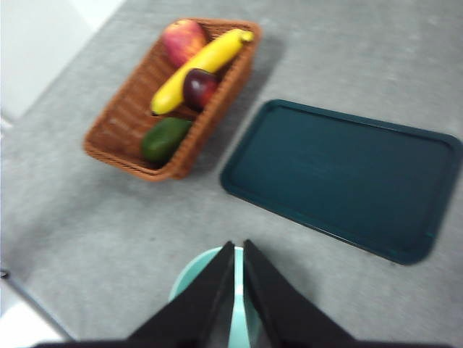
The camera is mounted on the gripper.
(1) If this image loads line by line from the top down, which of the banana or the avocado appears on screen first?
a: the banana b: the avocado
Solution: a
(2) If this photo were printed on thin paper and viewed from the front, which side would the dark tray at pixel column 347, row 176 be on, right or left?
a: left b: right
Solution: b
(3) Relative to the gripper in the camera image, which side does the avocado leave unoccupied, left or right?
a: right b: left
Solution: a
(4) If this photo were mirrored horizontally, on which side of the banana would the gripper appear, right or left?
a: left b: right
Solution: a
